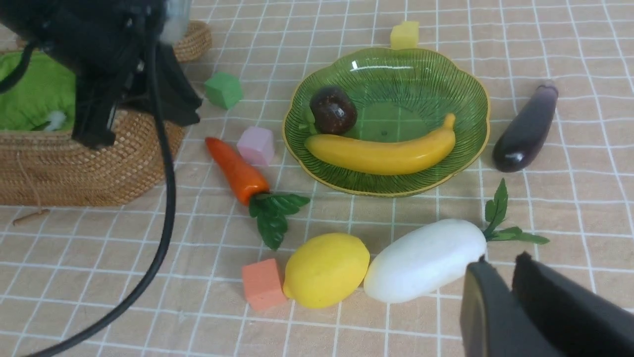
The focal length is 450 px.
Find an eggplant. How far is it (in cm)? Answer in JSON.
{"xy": [520, 142], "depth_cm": 49.2}
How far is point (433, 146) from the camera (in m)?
0.511
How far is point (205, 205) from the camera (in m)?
0.550
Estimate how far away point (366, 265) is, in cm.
43.4
